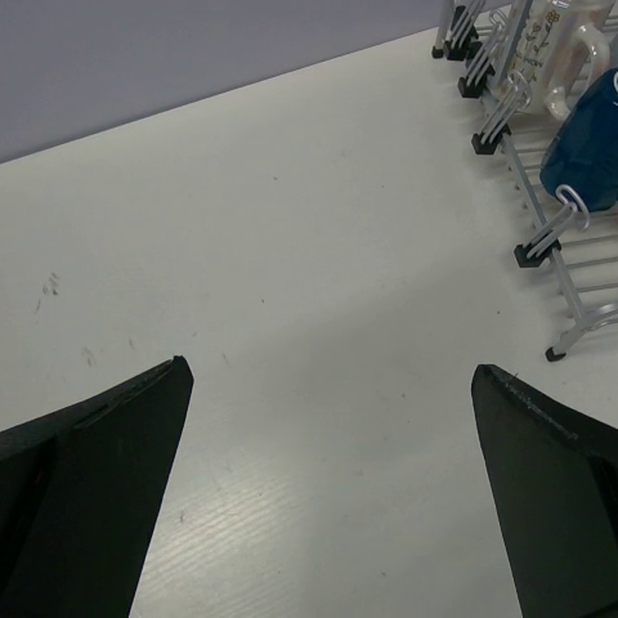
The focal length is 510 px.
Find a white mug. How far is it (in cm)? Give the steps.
Location: (561, 32)
Endpoints: (514, 54), (607, 62)
Span in pixels = sqrt((607 - 514)^2 + (62 - 54)^2) = 93 px
True span ≈ 8.2 cm
Depth = focal length * true span / span in pixels = 510 * 8.2 / 93 = 45.0 cm
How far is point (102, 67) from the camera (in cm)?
50.9
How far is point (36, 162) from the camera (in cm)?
54.3
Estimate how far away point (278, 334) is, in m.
0.47
